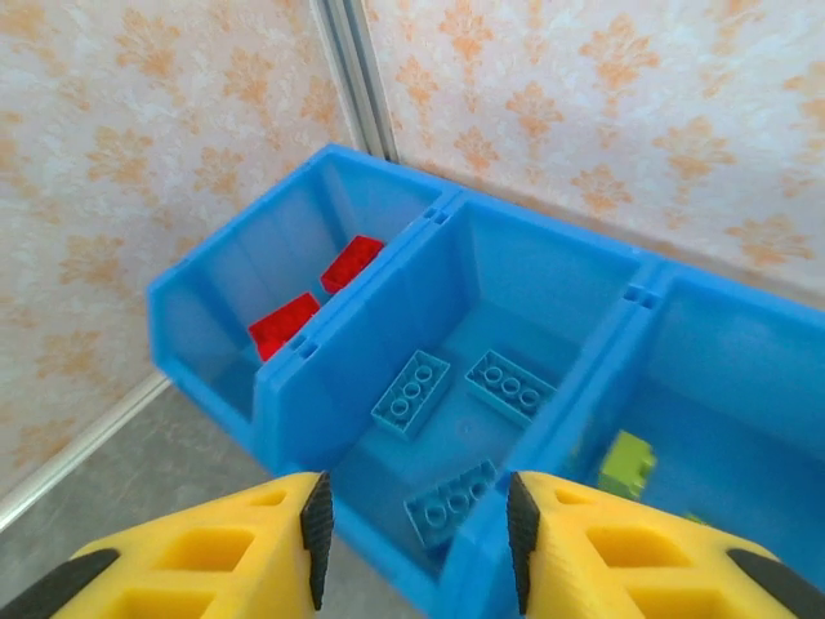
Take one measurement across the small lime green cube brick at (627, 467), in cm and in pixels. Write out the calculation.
Actual size ≈ 2.8 cm
Edges: (605, 456), (647, 477)
Size in the image = √((647 − 605)² + (477 − 456)²) = 47 px
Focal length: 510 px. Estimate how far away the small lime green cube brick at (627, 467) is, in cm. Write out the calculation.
Depth = focal length × actual size ÷ size in the image = 510 × 2.8 ÷ 47 = 30.4 cm
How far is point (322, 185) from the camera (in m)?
0.462
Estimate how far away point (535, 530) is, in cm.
7.6
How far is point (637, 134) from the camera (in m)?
0.409
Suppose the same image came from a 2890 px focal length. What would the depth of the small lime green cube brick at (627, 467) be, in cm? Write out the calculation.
Depth = focal length × actual size ÷ size in the image = 2890 × 2.8 ÷ 47 = 172.2 cm
